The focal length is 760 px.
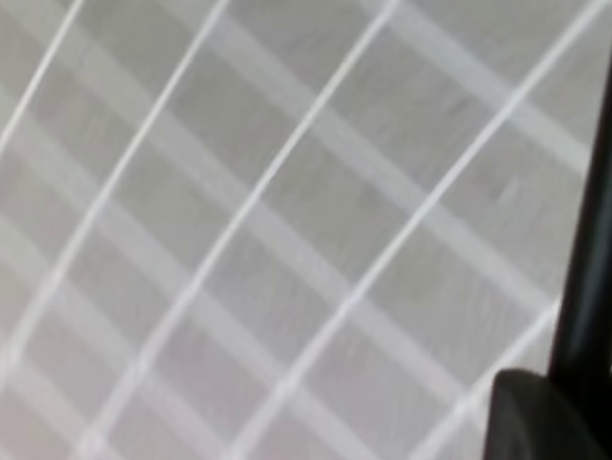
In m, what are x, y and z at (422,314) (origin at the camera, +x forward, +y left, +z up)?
(0.258, -0.039, -0.028)

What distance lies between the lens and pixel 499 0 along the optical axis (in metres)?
0.244

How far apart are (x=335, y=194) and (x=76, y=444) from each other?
0.148m

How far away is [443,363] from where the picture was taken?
0.257 meters

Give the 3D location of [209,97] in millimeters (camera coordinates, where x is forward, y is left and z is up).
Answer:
(275, 35, 48)

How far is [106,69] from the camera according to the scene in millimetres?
287

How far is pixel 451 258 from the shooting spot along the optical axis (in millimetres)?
253

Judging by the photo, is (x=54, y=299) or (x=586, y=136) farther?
(x=54, y=299)

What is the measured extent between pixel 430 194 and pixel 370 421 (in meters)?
0.081

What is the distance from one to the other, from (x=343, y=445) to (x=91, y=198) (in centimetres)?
13.3

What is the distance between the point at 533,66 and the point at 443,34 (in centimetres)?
2.9

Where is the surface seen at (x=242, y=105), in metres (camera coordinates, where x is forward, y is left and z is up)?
(0.272, 0.023, 0.044)

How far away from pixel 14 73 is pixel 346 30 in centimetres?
13.7

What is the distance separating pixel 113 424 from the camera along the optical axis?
0.972ft

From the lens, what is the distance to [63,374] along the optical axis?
302 millimetres

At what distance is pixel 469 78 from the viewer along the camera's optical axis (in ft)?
0.814

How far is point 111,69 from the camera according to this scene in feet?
0.940

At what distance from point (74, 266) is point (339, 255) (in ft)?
0.351

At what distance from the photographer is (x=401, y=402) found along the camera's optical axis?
0.263m
